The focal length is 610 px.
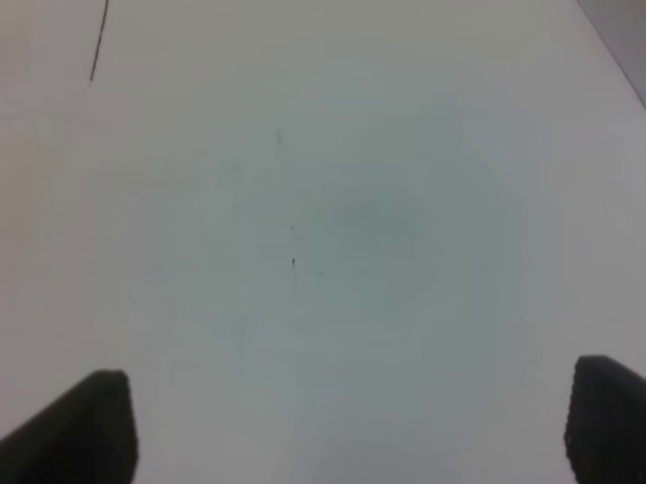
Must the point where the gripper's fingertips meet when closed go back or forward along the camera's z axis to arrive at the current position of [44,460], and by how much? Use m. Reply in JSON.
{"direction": "back", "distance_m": 0.032}

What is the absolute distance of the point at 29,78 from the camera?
0.575 metres

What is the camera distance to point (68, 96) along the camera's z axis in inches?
21.95

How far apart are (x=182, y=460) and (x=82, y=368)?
0.307 feet

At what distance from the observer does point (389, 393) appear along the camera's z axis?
36.7 cm

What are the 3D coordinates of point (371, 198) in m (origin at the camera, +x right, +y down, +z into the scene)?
(0.039, -0.037, 0.467)

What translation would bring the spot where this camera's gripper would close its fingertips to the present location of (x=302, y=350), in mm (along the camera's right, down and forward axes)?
(-16, 36, 268)

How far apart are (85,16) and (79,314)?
1.228 feet

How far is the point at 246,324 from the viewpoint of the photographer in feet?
1.318

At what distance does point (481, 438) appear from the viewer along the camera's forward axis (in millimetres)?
347

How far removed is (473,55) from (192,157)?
0.279 metres

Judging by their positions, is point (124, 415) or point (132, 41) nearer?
point (124, 415)

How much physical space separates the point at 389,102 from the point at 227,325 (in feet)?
0.837

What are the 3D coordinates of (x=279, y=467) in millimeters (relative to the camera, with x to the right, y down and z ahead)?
(-23, 124, 342)

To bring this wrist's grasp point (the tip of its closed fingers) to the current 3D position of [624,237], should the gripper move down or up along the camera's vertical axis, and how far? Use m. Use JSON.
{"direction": "up", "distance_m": 0.037}

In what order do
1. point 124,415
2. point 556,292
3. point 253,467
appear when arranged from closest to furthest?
point 124,415
point 253,467
point 556,292

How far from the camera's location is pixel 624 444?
0.100 metres

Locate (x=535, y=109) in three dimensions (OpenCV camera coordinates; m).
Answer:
(0.182, -0.116, 0.521)

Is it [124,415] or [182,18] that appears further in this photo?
[182,18]

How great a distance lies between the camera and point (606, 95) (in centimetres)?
52.7

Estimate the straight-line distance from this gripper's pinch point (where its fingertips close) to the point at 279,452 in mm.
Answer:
245

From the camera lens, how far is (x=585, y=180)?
467mm

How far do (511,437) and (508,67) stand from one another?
35.0 cm

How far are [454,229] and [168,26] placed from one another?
375 millimetres

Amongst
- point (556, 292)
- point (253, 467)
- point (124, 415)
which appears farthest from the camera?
point (556, 292)

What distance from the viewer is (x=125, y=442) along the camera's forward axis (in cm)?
11.5

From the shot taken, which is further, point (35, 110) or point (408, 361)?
point (35, 110)
